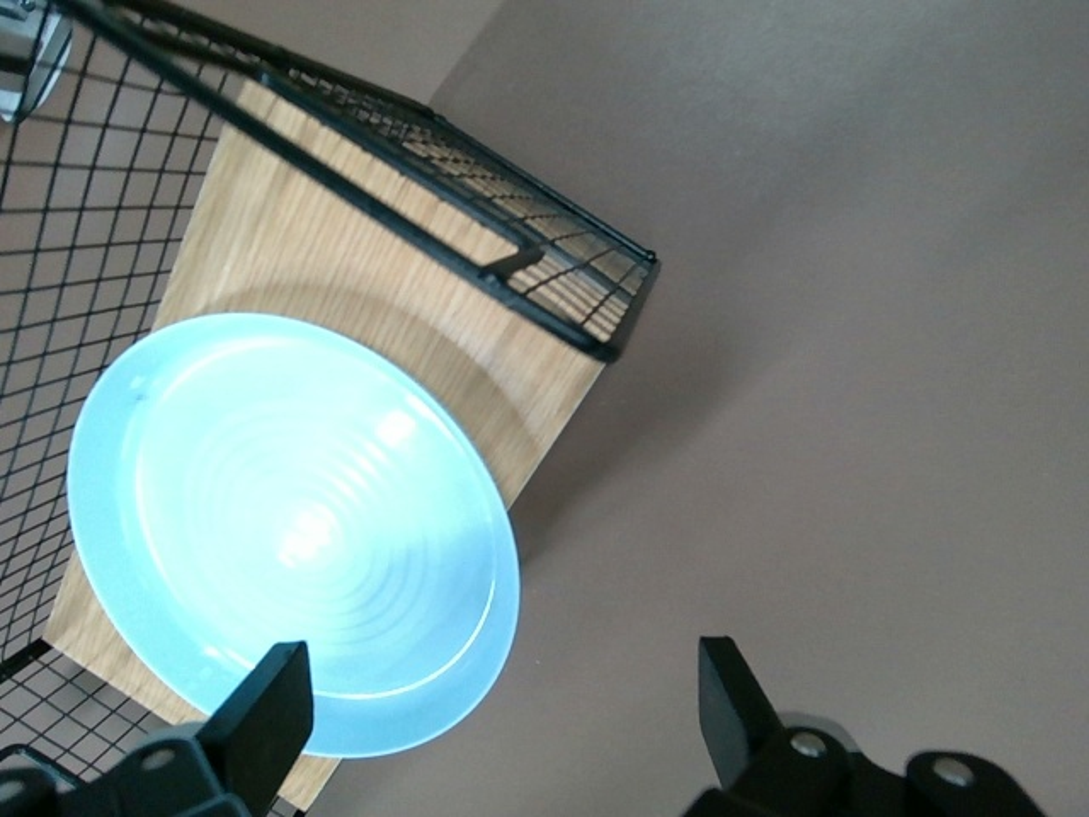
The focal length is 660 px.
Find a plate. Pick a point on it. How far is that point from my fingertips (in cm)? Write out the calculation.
Where the fingertips would meet: at (505, 651), depth ≈ 16.4 cm
Plate: at (274, 489), depth ≈ 25.5 cm
Forward = object depth - fingertip depth = 25.5 - 16.4 = 9.1 cm
Right of the fingertips ≈ -9.6 cm
Down from the fingertips ≈ -2.9 cm
Total distance = sqrt(forward^2 + right^2 + down^2) = sqrt(9.1^2 + (-9.6)^2 + (-2.9)^2) = 13.5 cm
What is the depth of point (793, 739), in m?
0.10
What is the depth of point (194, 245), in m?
0.23
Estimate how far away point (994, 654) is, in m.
0.39
